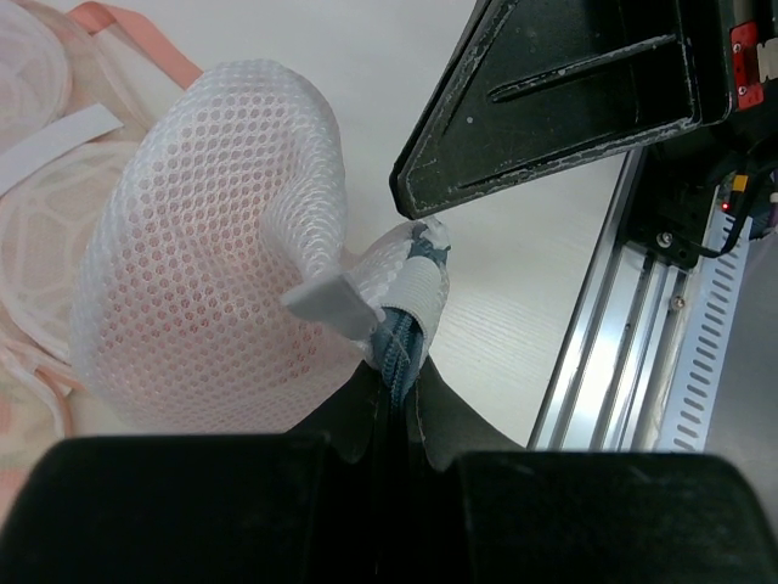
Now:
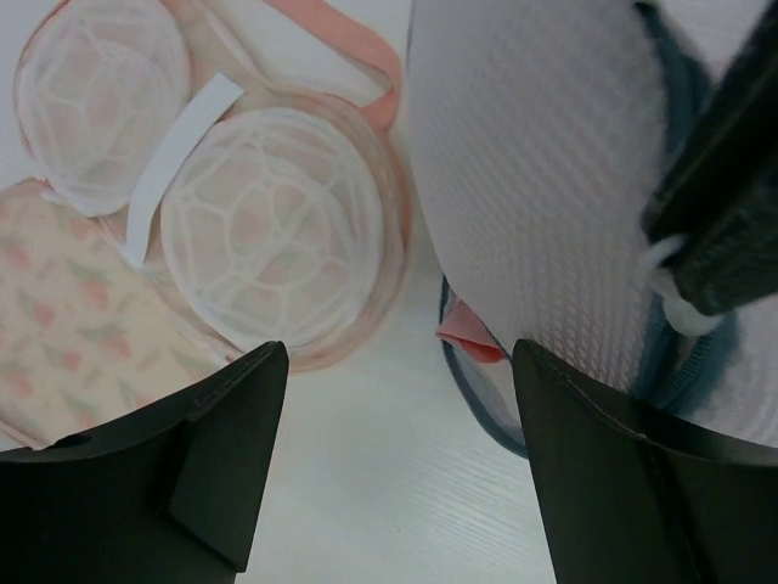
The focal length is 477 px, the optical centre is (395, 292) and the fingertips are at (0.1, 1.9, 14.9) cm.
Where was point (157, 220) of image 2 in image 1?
out of view
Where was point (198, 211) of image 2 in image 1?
[42, 217]
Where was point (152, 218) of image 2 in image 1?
out of view
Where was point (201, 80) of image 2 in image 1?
[79, 104]
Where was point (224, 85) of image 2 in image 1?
[103, 115]
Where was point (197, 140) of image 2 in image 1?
[61, 152]
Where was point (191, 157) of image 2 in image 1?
[50, 165]
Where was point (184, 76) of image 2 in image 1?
[62, 96]
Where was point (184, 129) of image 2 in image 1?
[50, 139]
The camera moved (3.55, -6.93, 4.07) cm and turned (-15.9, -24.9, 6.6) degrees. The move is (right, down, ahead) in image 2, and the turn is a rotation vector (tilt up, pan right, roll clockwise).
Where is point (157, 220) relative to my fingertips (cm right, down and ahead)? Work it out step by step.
Same point in image 1: out of view, so can't triangulate
Depth ≈ 30.9 cm
Right of the camera ≈ -15.6 cm
Down from the camera ≈ -4.7 cm
From the fingertips = (right, down, depth) - fingertips = (-15.6, -4.7, 30.9) - (0.1, 1.9, 14.9) = (-15.7, -6.6, 16.0) cm
Would the fingertips close on that exact spot? no
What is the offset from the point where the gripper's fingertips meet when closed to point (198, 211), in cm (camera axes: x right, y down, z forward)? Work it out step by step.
Same point in image 1: (42, 217)
Lens distortion: small
Without the rotation = (42, 217) rotated by (15.9, 24.9, -6.6) degrees = (273, 125)
Disparity in y = 125 - 211 = -86 px
Pixels from centre = 125 - 292 = -167 px
Depth = (focal length * move down - pixels from centre * move ahead) / disparity = (477 * (-6.93) - (-167) * 4.07) / (-86) = (-3305.61 - (-679.69)) / (-86) = -2625.92 / (-86) = 30.5 cm
Right of the camera = (x - centre x) * depth / focal length = (198 - 395) * 30.5 / 477 = -12.6 cm
Down from the camera = (y - centre y) * depth / focal length = (211 - 292) * 30.5 / 477 = -5.2 cm
From the fingertips = (right, down, depth) - fingertips = (-12.6, -5.2, 30.5) - (0.1, 1.9, 14.9) = (-12.7, -7.1, 15.6) cm
Would the fingertips close on that exact spot? no
